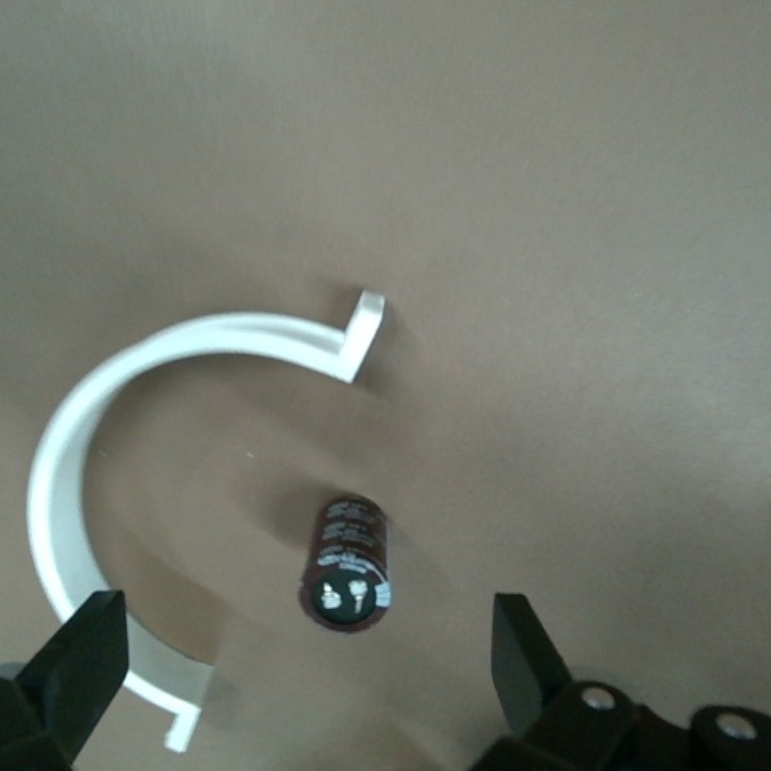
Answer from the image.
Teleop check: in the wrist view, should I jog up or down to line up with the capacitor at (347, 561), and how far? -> 0.3 inches up
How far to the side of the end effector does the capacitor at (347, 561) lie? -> 0.4 inches to the right
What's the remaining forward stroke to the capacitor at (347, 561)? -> Roughly 1.2 inches
